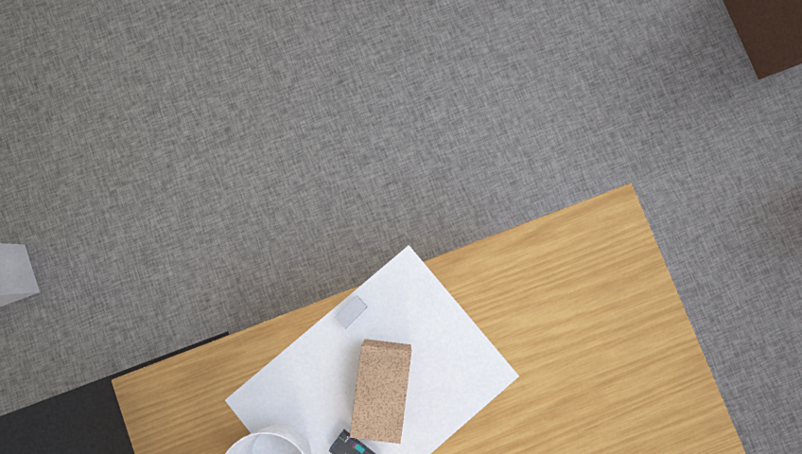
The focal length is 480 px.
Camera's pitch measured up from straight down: 5 deg
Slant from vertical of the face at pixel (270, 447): 90 deg
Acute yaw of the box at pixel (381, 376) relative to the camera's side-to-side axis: 83 deg
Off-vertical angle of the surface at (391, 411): 90 deg
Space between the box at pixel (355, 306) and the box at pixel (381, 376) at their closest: 42 millimetres
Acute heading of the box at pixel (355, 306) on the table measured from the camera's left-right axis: 45 deg
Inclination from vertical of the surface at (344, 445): 90 deg
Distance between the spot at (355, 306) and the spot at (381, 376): 153 millimetres
